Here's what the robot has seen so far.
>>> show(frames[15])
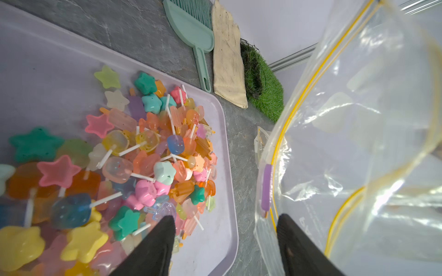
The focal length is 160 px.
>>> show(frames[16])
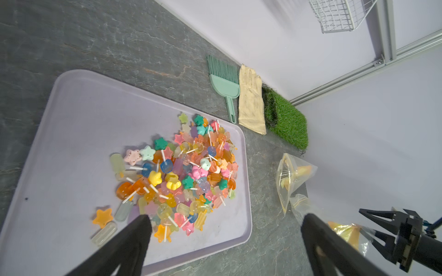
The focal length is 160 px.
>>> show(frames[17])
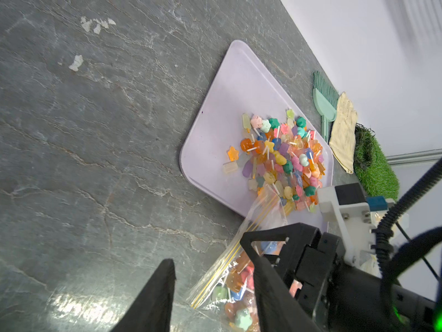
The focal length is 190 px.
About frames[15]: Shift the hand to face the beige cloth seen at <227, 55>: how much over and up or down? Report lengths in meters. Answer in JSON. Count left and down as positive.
{"left_m": -0.013, "down_m": -0.081}
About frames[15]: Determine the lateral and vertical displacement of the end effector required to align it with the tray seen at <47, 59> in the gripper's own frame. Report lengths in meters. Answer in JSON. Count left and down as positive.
{"left_m": 0.138, "down_m": -0.083}
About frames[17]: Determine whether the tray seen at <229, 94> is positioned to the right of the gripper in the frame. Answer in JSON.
{"result": true}
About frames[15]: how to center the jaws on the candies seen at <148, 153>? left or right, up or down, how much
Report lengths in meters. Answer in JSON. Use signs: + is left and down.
{"left_m": 0.076, "down_m": -0.001}
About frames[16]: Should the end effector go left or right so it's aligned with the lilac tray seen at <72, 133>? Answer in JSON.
{"result": "left"}
